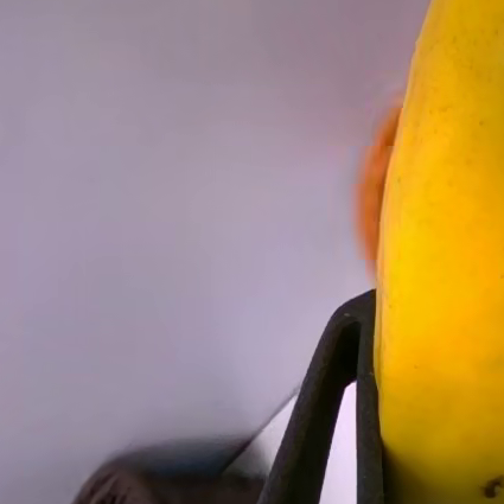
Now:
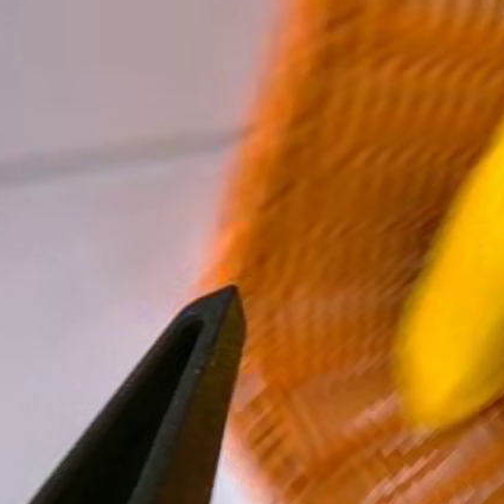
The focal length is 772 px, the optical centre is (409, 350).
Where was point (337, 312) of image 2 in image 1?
hidden
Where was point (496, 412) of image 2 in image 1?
out of view
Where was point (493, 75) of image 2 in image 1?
out of view
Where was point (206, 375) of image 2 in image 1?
on the gripper
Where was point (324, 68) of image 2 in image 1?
out of view
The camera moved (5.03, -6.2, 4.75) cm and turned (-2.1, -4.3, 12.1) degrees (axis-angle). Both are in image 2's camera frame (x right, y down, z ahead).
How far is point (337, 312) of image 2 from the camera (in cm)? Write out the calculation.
Match in image 1: hidden, so can't triangulate
Depth: about 22.8 cm
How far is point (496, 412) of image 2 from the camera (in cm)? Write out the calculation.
Match in image 1: out of view, so can't triangulate
Depth: about 23.4 cm
